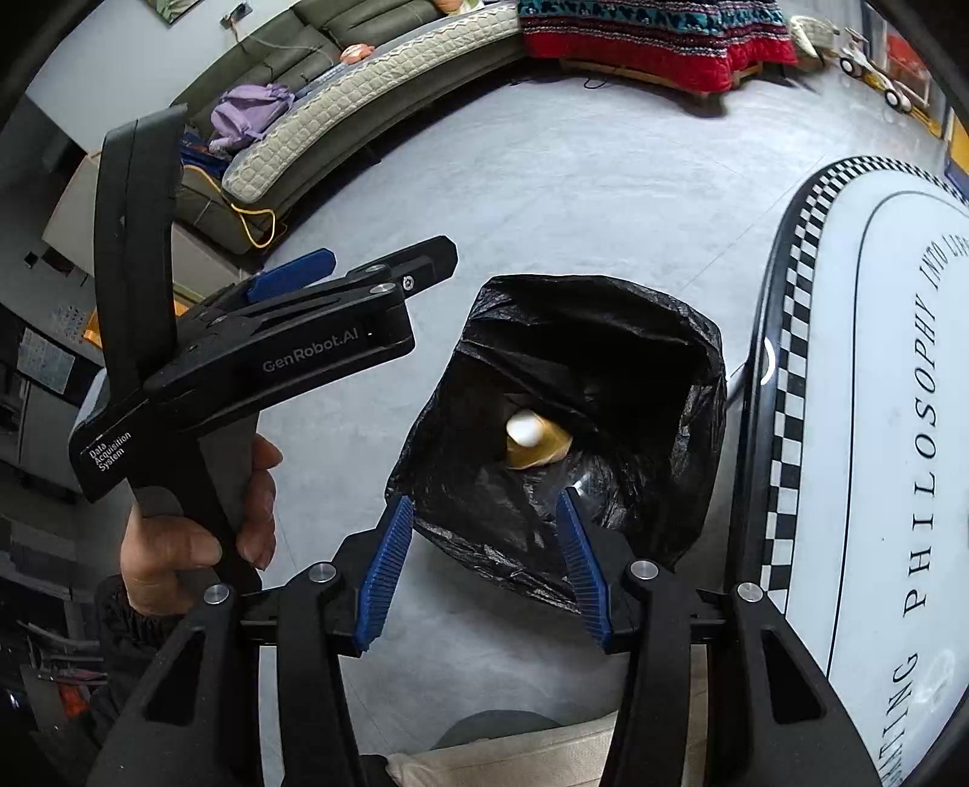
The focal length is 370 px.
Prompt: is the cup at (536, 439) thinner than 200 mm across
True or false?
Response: True.

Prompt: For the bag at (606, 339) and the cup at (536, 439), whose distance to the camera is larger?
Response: Ranking the bag at (606, 339) and the cup at (536, 439) by depth, the farther comes out as the cup.

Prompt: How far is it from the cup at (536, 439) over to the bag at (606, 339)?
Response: The segment joining the cup at (536, 439) and the bag at (606, 339) has a length of 17.0 cm.

